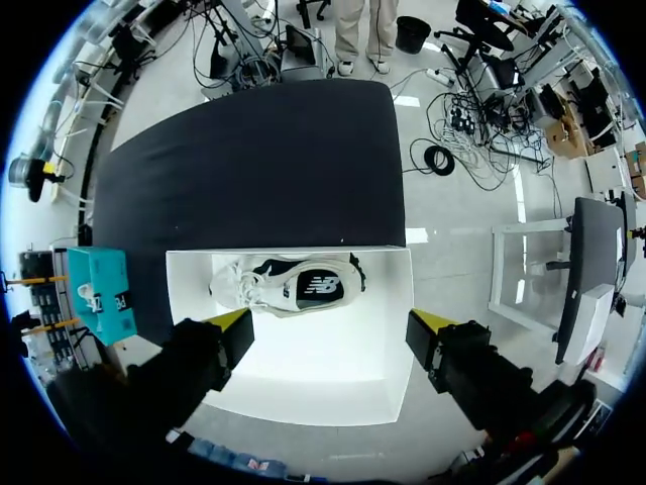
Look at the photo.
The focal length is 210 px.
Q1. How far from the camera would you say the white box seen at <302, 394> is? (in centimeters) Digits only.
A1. 34.5

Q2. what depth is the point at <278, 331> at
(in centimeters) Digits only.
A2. 39.8

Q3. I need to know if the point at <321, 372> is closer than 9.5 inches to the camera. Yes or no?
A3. No

